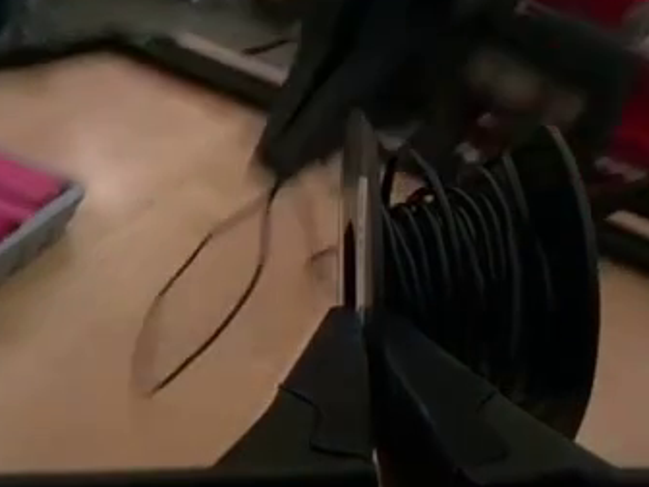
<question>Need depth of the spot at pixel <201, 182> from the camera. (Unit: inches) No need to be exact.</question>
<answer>About 18 in from the camera.</answer>
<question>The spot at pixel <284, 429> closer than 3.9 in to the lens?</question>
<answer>yes</answer>
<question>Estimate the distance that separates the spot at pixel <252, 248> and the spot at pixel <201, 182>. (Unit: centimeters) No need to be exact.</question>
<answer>Somewhere around 9 cm.</answer>
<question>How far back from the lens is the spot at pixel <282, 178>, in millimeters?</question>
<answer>Approximately 237 mm.</answer>
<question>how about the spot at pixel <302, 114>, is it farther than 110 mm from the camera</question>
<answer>yes</answer>
